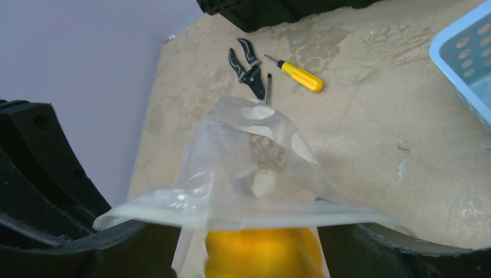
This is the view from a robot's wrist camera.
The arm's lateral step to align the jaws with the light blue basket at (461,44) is 171 mm right.
